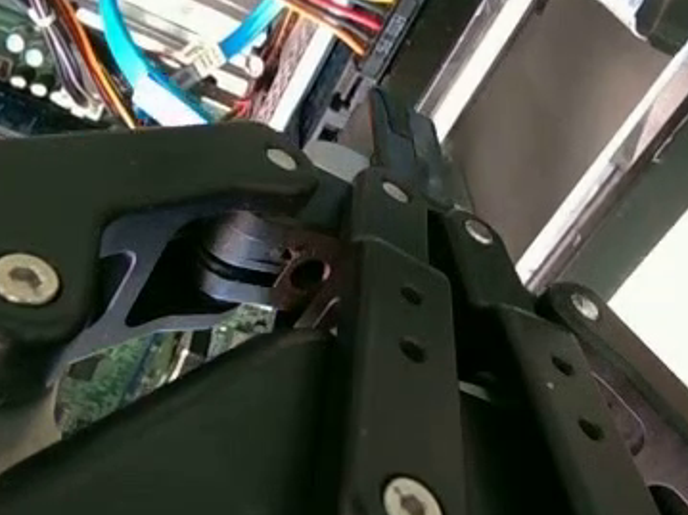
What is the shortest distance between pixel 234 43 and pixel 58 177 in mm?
216

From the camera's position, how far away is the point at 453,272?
11.6 cm

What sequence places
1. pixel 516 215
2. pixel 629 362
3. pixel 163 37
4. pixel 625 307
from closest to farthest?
1. pixel 629 362
2. pixel 516 215
3. pixel 163 37
4. pixel 625 307

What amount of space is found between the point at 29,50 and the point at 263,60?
121mm

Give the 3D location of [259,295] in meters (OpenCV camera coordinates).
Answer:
(-0.013, 0.006, 0.119)

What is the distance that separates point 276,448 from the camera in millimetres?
75

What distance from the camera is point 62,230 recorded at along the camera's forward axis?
79mm

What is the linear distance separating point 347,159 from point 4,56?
0.821ft

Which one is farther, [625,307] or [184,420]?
[625,307]

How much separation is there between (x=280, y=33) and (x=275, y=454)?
217 millimetres

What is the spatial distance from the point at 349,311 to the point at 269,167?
1.21 inches

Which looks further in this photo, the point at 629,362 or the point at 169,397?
the point at 629,362

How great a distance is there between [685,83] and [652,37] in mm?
17

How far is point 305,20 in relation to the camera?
22.5 cm

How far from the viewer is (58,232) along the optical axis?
7.9cm

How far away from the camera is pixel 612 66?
0.242 m

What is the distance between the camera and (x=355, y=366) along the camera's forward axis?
0.259 ft

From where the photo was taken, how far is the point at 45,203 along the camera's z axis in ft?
0.266

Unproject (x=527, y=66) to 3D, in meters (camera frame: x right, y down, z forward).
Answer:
(0.077, -0.081, 0.314)

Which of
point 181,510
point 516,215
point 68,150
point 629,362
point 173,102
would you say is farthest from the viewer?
point 516,215

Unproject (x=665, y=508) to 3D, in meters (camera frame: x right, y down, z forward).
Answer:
(0.042, 0.033, 0.102)

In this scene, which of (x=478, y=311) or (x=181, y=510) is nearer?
(x=181, y=510)

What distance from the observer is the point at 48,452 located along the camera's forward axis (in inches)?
2.57
